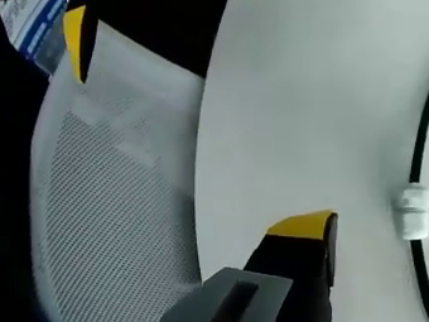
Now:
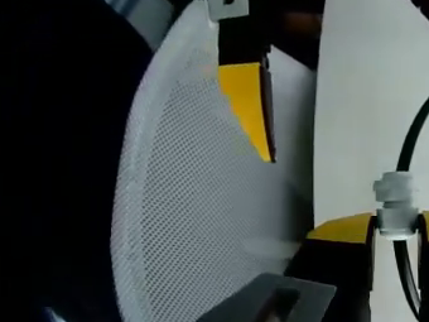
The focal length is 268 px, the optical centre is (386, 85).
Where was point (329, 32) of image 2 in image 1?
[224, 36]
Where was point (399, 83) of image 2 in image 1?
[281, 74]
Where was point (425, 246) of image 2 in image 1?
on the gripper
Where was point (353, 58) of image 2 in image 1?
[240, 57]
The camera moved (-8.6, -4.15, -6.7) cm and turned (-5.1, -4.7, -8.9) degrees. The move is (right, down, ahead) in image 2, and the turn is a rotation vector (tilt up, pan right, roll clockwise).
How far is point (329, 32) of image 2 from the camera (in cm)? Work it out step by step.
Match in image 1: (224, 36)
Lens distortion: too large to triangulate
Depth: about 35.9 cm
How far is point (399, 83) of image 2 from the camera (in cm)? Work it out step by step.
Match in image 1: (281, 74)
Lens distortion: too large to triangulate
Depth: about 30.0 cm
